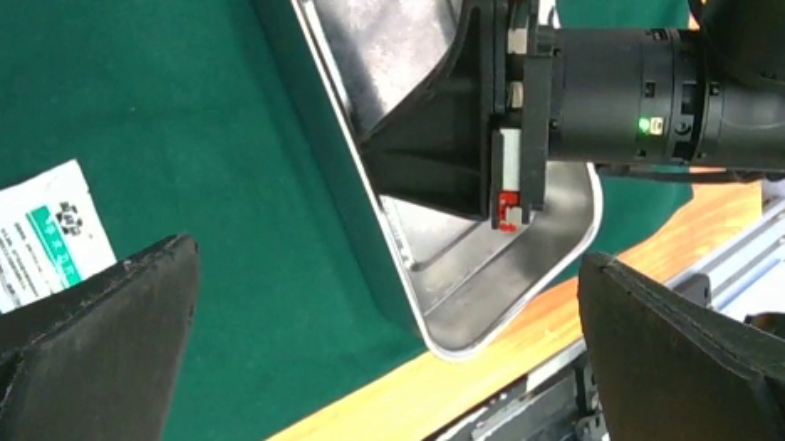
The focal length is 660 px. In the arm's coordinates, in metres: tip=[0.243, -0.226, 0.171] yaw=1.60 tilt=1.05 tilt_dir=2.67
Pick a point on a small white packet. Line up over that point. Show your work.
Small white packet: pixel (32, 238)
Spot straight below the gripper: (146, 215)
Offset right in the picture ≈ -0.043 m
Offset up in the picture ≈ -0.008 m
Picture right, in the arm's axes = (cos(yaw), sin(yaw)) = (cos(1.60), sin(1.60)) = (-0.029, 1.000)
Picture up, in the arm's axes = (-sin(yaw), cos(yaw)) = (-1.000, -0.029)
Move = offset right · picture right + offset up · picture up = -0.043 · (-0.029, 1.000) + (-0.008) · (-1.000, -0.029) = (0.009, -0.043) m
New position = tip + move = (0.243, -0.226) + (0.009, -0.043) = (0.252, -0.269) m
Length of the move = √(0.009² + (-0.043)²) = 0.044 m
Already lined up (within 0.02 m)? 0.044 ≥ 0.02, so no
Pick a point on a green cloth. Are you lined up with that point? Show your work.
Green cloth: pixel (32, 22)
Spot straight below the gripper: (146, 215)
Offset right in the picture ≈ -0.045 m
Offset up in the picture ≈ 0.072 m
Picture right, in the arm's axes = (cos(yaw), sin(yaw)) = (cos(1.60), sin(1.60)) = (-0.029, 1.000)
Picture up, in the arm's axes = (-sin(yaw), cos(yaw)) = (-1.000, -0.029)
Move = offset right · picture right + offset up · picture up = -0.045 · (-0.029, 1.000) + 0.072 · (-1.000, -0.029) = (-0.071, -0.047) m
New position = tip + move = (0.243, -0.226) + (-0.071, -0.047) = (0.172, -0.273) m
Length of the move = √((-0.071)² + (-0.047)²) = 0.085 m
Lined up (within 0.02 m)? 0.085 ≥ 0.02, so no
